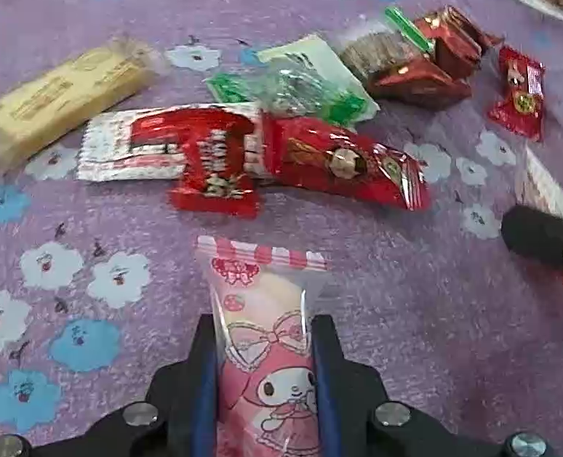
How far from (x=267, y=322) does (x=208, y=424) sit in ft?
0.119

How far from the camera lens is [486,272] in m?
0.161

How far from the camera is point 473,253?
0.166 m

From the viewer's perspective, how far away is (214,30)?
0.708 feet

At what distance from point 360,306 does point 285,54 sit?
0.117m

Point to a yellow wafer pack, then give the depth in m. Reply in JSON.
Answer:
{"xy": [61, 102], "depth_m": 0.157}

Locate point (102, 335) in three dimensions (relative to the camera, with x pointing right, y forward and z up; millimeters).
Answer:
(-53, 123, -32)

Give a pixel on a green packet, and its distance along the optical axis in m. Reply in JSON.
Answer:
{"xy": [301, 81], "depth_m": 0.169}

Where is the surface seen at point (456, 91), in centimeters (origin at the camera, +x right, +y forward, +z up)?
(7.9, 18.3, 6.1)

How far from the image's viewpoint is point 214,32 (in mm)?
215

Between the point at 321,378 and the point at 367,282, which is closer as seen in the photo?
the point at 321,378

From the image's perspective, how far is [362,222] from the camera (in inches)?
6.46

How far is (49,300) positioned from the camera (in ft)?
0.410

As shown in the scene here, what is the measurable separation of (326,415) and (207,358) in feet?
0.102

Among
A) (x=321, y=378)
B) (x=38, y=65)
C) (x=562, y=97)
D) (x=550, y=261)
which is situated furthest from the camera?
(x=562, y=97)

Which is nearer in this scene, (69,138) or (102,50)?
(69,138)

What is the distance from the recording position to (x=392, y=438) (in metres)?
0.072

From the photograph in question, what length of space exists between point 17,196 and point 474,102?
226 mm

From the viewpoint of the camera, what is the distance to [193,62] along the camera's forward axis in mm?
199
